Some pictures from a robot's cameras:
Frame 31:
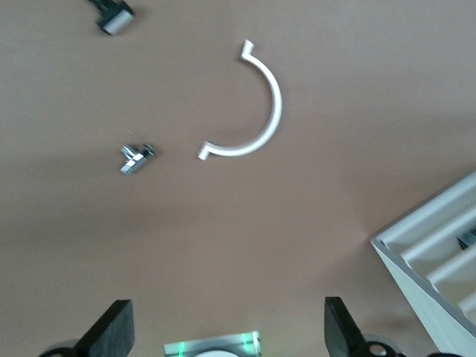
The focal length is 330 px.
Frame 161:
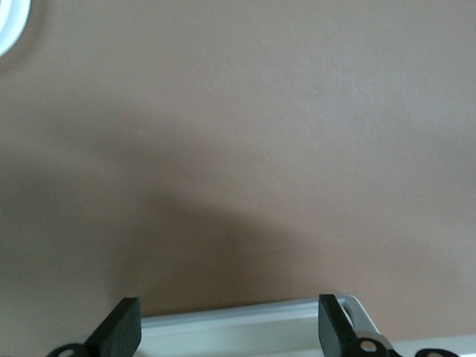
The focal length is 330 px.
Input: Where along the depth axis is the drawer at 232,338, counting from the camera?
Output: approximately 34.5 centimetres
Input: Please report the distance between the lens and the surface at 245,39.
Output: approximately 30.4 centimetres
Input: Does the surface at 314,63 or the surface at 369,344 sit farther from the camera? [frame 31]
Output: the surface at 314,63
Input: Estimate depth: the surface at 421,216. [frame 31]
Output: approximately 58.9 centimetres
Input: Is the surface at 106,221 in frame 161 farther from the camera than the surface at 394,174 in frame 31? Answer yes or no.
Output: no
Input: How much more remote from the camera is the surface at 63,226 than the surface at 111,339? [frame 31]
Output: approximately 42.9 centimetres
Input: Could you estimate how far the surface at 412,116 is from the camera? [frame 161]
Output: approximately 31.5 centimetres
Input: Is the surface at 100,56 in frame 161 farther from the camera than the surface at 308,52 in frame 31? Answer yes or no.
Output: no
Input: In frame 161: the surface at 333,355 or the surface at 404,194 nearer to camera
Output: the surface at 333,355
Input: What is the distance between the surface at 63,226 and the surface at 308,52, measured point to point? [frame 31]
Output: approximately 49.5 centimetres
